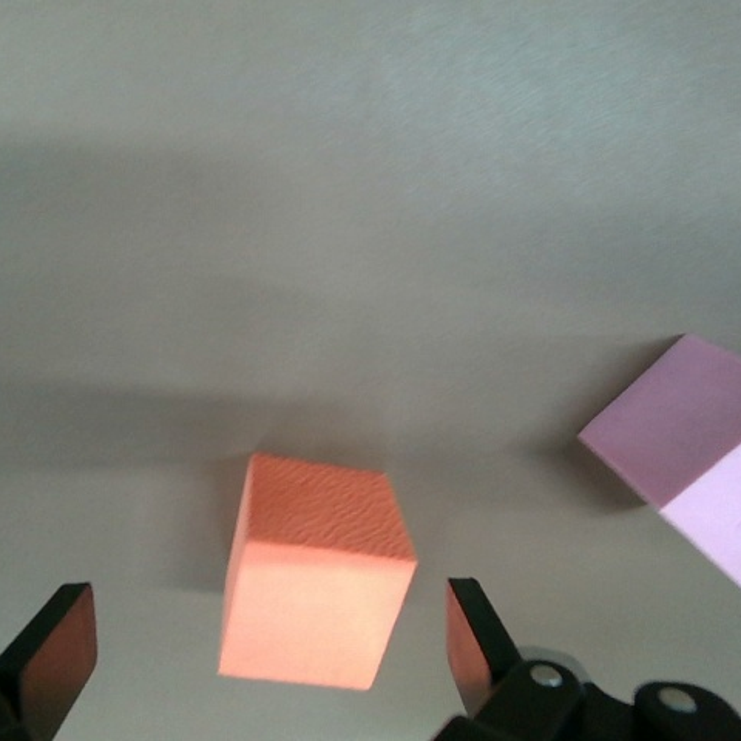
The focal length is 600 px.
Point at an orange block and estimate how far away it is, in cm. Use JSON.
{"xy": [323, 562], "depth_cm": 20.5}
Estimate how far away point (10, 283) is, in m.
0.218
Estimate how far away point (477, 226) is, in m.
0.225
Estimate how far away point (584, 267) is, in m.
0.235
